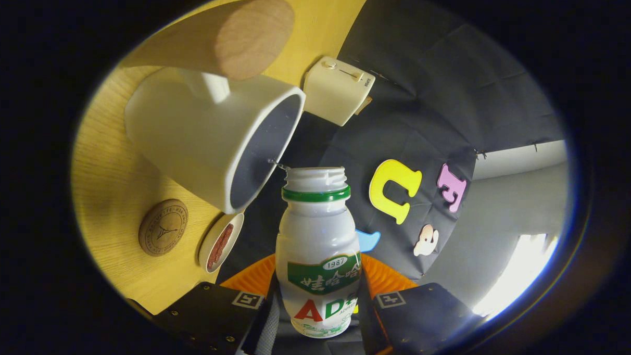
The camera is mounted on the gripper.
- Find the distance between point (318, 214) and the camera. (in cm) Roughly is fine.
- It's 9 cm away.
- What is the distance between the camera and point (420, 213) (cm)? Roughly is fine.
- About 88 cm from the camera.
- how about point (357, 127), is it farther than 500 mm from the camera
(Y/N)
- Y
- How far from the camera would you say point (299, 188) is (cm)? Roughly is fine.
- Close to 9 cm.
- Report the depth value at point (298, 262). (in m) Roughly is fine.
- Point (298, 262) sits about 0.08 m away.
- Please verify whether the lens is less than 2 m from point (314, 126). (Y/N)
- Y
